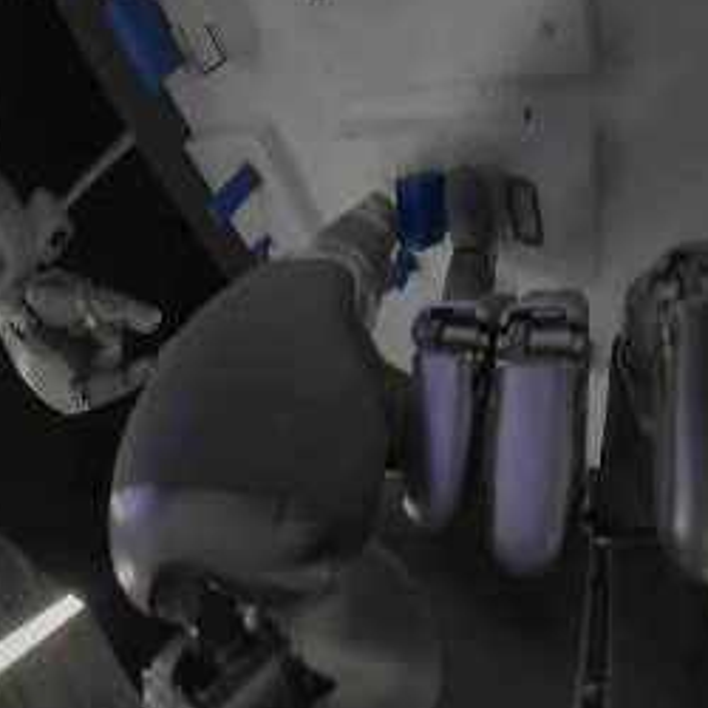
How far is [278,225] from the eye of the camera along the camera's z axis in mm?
278

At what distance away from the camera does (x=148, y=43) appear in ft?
0.645

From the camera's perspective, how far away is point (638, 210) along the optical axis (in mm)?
95

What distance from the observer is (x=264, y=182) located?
0.793 ft

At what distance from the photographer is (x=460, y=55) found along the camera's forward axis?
0.094m

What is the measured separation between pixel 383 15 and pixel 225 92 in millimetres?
162

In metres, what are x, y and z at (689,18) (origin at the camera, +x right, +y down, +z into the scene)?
(0.074, -0.056, 0.050)

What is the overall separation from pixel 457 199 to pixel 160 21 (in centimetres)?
21.8

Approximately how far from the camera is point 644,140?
79mm

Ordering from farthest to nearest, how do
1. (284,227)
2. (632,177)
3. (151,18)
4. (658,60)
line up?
(284,227)
(151,18)
(632,177)
(658,60)

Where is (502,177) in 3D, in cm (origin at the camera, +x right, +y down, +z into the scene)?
(4.9, -4.6, 11.6)

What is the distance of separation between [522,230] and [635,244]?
0.132 ft

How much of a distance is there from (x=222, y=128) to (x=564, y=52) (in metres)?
0.253

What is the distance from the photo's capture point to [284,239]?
29.1cm

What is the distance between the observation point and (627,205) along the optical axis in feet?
0.316

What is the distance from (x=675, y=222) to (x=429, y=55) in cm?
8.7

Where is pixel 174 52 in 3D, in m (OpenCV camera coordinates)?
(-0.125, -0.153, 0.210)

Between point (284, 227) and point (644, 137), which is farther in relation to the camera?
point (284, 227)

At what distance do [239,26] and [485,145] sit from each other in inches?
5.05

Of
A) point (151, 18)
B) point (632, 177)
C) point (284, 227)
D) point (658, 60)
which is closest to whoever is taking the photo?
point (658, 60)

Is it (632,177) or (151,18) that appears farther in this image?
(151,18)

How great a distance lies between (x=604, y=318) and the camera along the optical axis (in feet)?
0.447

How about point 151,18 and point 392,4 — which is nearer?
point 392,4
